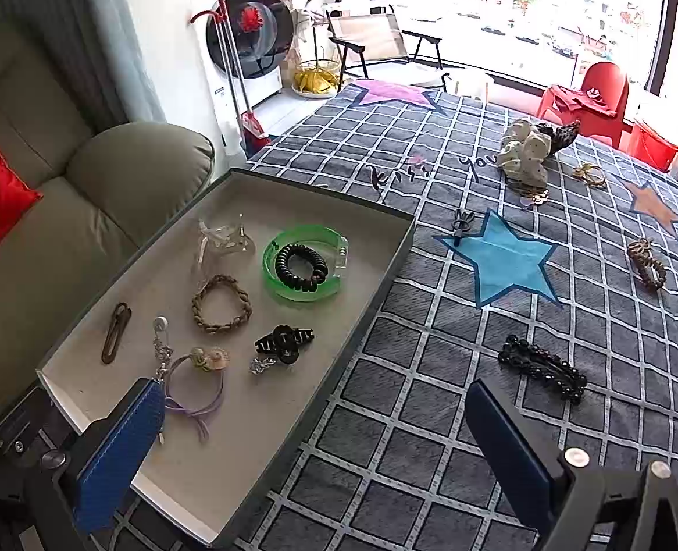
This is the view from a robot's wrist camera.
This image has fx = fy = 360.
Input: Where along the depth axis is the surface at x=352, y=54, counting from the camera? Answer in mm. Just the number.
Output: 1410
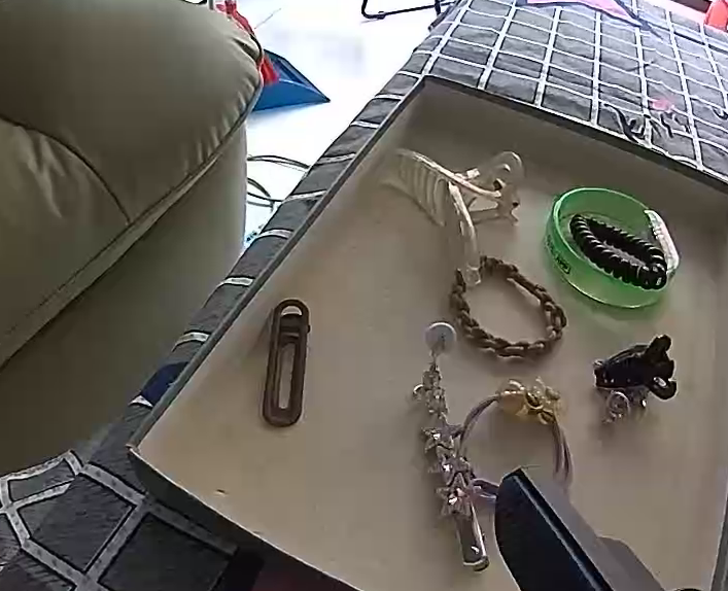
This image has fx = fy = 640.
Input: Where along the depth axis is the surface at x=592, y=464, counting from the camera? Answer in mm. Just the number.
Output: 248
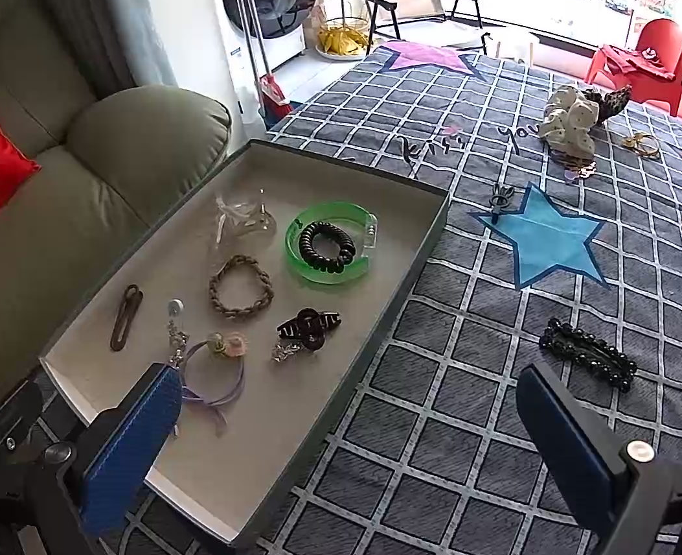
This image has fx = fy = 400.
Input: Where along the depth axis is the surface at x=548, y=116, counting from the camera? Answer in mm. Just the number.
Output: 401
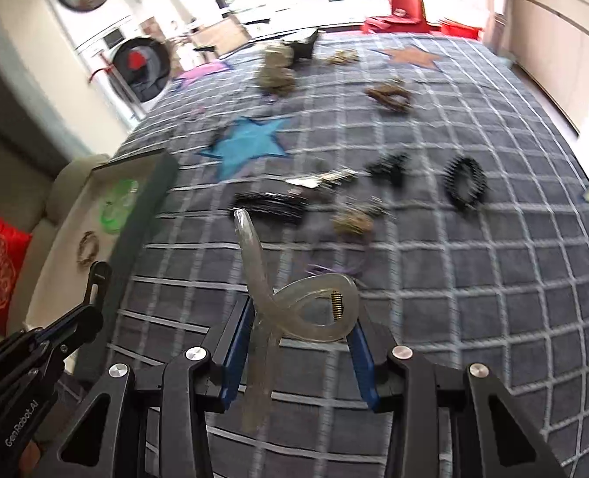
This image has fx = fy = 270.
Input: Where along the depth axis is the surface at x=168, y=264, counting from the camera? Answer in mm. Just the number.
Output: 249
